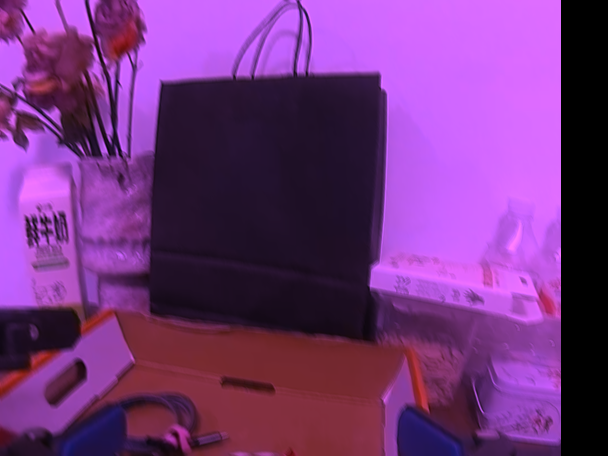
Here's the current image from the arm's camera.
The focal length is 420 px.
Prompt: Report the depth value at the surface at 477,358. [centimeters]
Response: The depth of the surface at 477,358 is 40.2 cm.

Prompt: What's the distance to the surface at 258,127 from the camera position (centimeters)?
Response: The camera is separated from the surface at 258,127 by 41.2 cm.

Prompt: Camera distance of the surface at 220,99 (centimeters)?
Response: From the viewpoint of this photo, the surface at 220,99 is 42.4 cm away.

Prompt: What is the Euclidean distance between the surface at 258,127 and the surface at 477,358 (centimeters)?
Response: The surface at 258,127 and the surface at 477,358 are 33.4 cm apart.

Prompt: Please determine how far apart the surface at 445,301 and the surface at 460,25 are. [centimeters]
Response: Straight-line distance, the surface at 445,301 to the surface at 460,25: 32.6 cm.

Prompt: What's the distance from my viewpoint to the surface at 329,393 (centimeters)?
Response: In camera coordinates, the surface at 329,393 has a depth of 40.1 cm.

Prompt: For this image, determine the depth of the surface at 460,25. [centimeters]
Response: The camera sees the surface at 460,25 at a depth of 42.3 cm.

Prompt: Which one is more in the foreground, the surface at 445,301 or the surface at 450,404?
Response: Looking at the surface at 445,301 and the surface at 450,404, what sits nearer the lens is the surface at 445,301.

